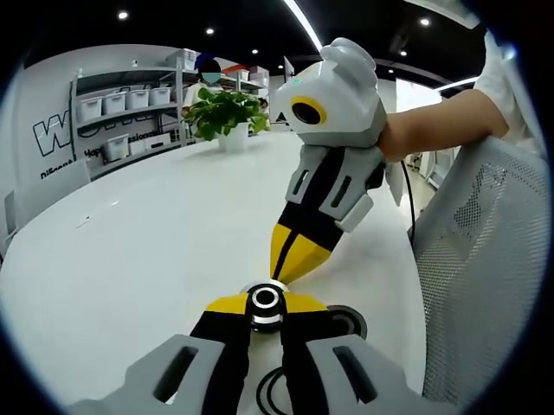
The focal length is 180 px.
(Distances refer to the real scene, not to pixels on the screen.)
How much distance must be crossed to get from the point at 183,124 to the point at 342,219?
8.785ft

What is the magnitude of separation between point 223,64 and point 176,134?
2306mm

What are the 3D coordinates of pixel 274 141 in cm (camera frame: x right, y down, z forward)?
(1.6, -40.0, 101.3)

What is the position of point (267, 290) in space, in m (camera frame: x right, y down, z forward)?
(-0.003, 0.059, 0.126)

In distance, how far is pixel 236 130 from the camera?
721 mm

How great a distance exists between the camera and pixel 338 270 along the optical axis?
6.62 inches

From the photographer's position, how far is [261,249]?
0.658ft

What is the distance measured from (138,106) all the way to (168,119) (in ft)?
2.959

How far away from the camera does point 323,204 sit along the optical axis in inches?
5.14

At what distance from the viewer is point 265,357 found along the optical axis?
0.311 feet

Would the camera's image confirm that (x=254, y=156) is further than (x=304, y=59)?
No

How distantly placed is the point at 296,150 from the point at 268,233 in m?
0.603

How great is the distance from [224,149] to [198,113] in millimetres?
204

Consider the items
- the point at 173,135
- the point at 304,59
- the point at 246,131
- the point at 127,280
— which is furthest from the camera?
the point at 304,59

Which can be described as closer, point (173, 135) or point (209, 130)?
point (209, 130)

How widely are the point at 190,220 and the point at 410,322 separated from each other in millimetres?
303

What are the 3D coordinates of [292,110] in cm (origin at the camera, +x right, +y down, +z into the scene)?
(1.5, -7.4, 12.0)

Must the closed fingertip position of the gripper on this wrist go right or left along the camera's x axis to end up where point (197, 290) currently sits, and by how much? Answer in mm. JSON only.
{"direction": "left", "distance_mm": 72}

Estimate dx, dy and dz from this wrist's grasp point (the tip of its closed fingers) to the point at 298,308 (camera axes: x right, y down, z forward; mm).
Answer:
(10, -6, -29)

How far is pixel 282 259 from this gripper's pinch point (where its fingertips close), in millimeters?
35

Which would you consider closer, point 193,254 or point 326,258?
point 326,258

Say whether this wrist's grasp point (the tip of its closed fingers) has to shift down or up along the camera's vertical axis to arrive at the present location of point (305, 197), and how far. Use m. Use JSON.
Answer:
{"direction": "up", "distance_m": 0.069}

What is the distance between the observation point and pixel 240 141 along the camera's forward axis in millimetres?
757

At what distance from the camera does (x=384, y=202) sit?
0.977ft

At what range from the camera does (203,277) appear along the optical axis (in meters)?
0.163

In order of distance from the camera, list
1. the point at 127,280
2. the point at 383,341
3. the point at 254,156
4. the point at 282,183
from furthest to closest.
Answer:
the point at 254,156 → the point at 282,183 → the point at 127,280 → the point at 383,341

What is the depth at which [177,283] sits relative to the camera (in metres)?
0.153
